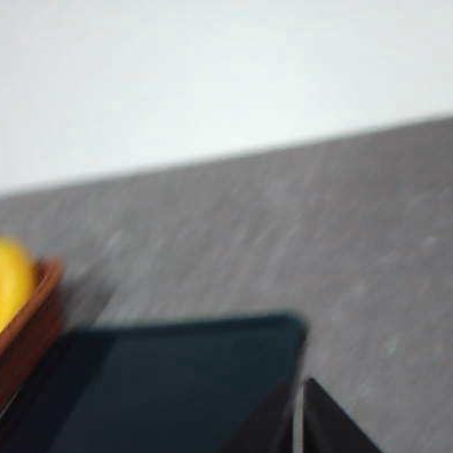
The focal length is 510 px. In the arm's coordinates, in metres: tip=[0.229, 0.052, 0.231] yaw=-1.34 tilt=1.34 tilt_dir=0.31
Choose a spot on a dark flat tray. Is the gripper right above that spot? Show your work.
Dark flat tray: pixel (149, 400)
Going straight down, the gripper lands: below the image
Error right in the image ≈ -0.193 m
Error up in the image ≈ 0.208 m
Image right, in the arm's axes = (cos(yaw), sin(yaw)) = (cos(-1.34), sin(-1.34)) = (0.229, -0.973)
Image up, in the arm's axes = (-sin(yaw), cos(yaw)) = (0.973, 0.229)
Move = error right × image right + error up × image up = -0.193 × (0.229, -0.973) + 0.208 × (0.973, 0.229) = (0.158, 0.235) m
New position = tip + move = (0.229, 0.052) + (0.158, 0.235) = (0.387, 0.287) m
Length of the move = √(0.158² + 0.235²) = 0.283 m
Lined up (within 0.02 m)? 0.283 ≥ 0.02, so no
